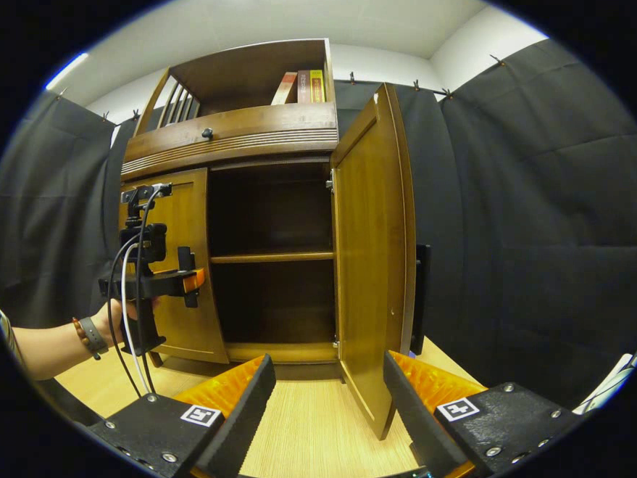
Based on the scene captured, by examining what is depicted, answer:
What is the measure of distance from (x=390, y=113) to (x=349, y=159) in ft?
0.524

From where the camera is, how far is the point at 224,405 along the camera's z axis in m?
0.078

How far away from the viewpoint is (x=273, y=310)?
0.876 m

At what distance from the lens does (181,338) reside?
1.574ft

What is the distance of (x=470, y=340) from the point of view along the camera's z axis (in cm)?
89.0

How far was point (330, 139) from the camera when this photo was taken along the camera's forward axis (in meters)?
0.454

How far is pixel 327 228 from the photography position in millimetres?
860

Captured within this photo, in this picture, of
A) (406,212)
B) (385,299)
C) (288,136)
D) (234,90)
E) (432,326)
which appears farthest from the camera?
(432,326)

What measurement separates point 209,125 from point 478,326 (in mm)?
1379

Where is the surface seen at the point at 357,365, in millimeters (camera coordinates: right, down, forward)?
(64, 233, 324)

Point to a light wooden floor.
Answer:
(310, 424)

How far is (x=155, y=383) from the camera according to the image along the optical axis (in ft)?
1.346

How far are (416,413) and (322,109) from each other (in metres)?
0.577

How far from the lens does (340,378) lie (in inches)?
21.02

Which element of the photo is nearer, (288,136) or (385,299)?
(385,299)

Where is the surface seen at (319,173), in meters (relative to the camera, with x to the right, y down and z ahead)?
(0.004, -0.203, 0.614)

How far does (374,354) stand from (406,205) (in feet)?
0.672

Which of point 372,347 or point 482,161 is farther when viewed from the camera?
point 482,161

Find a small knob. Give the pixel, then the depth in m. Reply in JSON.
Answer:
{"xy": [206, 133], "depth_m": 0.430}
